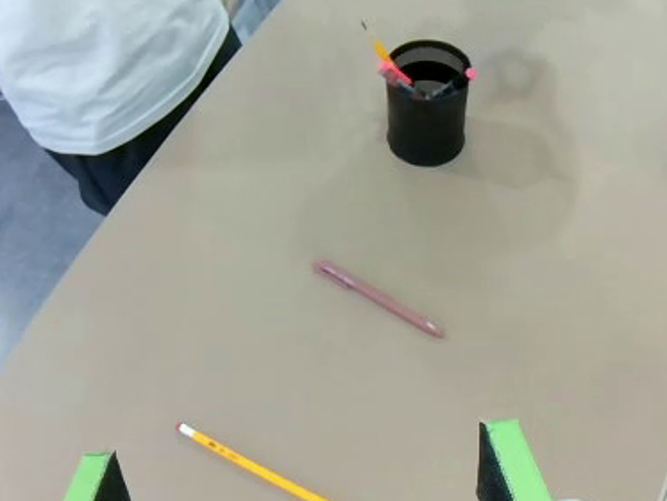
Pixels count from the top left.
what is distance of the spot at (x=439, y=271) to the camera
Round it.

That's 0.60 m.

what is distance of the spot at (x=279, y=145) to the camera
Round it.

That's 0.69 m.

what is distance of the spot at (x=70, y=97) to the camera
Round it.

That's 0.80 m.

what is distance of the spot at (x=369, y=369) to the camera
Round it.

That's 0.56 m.

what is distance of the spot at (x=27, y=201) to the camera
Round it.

That's 1.94 m.

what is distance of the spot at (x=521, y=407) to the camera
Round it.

That's 0.53 m.

